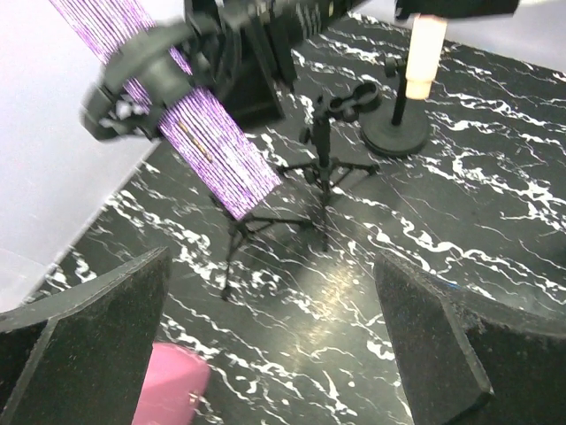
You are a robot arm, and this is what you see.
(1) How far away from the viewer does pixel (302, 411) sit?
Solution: 44.9cm.
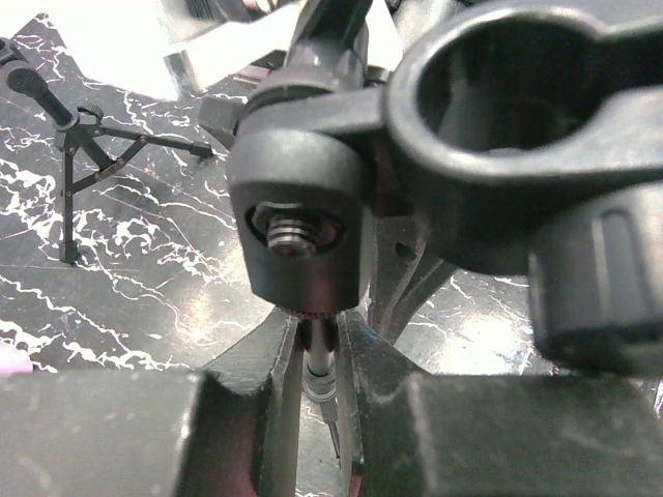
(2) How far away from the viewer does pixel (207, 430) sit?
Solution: 4.2cm.
